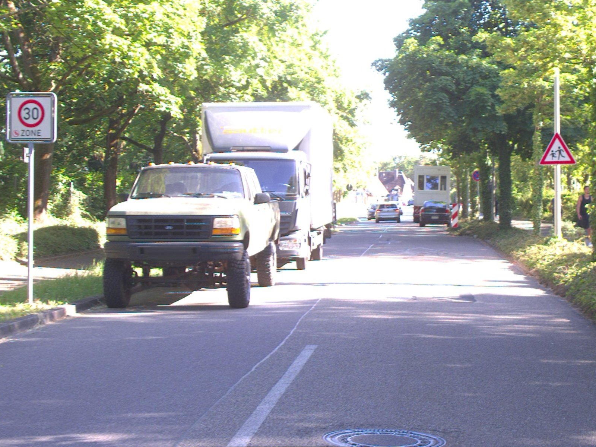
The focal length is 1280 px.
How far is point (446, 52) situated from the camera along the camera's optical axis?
146 ft

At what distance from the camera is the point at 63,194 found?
35433 millimetres

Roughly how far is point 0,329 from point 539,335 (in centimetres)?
612

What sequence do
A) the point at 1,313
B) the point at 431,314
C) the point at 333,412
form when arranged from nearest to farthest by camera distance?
the point at 333,412, the point at 1,313, the point at 431,314

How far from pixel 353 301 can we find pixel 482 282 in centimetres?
532

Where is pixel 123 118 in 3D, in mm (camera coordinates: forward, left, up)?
(40599, 5559, 3312)

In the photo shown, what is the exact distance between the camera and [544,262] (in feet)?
88.4

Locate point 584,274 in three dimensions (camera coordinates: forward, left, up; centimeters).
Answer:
(2139, -480, -85)

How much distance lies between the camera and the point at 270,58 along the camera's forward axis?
32.6 meters

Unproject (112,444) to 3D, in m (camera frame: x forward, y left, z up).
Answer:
(7.98, 1.16, -1.38)

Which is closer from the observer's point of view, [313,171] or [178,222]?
[178,222]

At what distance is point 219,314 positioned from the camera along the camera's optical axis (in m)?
17.0

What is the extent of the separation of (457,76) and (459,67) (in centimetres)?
40

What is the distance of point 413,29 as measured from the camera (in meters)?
48.6

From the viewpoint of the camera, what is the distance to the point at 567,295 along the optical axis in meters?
20.9

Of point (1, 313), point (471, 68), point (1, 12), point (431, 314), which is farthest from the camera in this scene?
point (471, 68)

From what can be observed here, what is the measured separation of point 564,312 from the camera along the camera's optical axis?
18.0 meters

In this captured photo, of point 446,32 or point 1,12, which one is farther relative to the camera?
point 446,32

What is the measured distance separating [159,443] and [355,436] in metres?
1.24

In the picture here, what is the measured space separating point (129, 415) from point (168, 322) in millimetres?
6758

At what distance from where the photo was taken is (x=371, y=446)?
26.4 ft

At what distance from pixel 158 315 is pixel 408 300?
4.13 meters

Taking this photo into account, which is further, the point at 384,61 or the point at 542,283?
the point at 384,61
